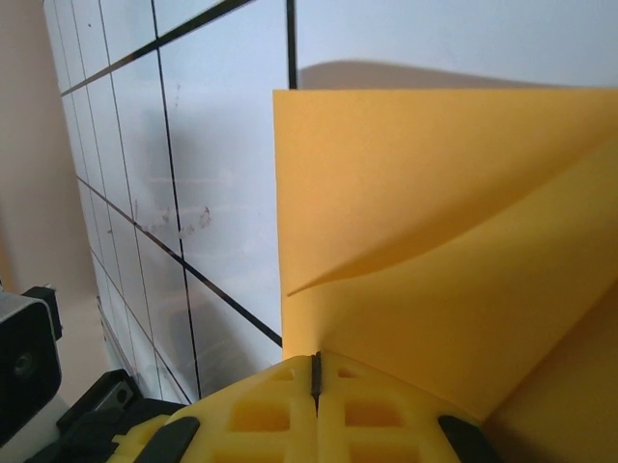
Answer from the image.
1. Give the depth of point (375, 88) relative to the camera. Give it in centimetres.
Maybe 7.2 cm.
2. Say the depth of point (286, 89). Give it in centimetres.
Somewhere near 9.4 cm.
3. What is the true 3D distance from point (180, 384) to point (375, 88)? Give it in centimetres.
Just about 23.8 cm.
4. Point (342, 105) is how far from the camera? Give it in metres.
Roughly 0.072 m.
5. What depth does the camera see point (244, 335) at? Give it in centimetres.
Estimated at 14.6 cm.
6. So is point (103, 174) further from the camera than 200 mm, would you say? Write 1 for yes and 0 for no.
1
